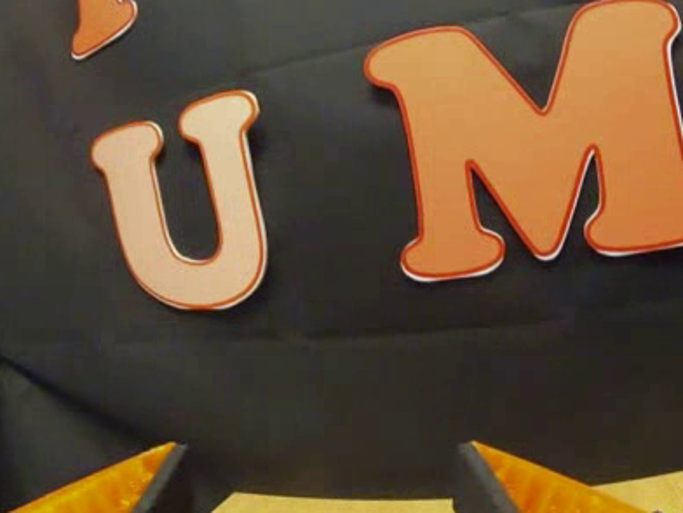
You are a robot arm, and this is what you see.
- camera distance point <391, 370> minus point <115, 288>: -12.2 centimeters
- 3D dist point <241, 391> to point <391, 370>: 24.7 centimeters
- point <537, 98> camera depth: 59.9 centimeters
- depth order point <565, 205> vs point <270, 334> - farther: point <270, 334>
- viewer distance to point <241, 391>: 83.9 centimeters
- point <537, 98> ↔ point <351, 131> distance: 23.6 centimeters
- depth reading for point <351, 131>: 68.4 centimeters
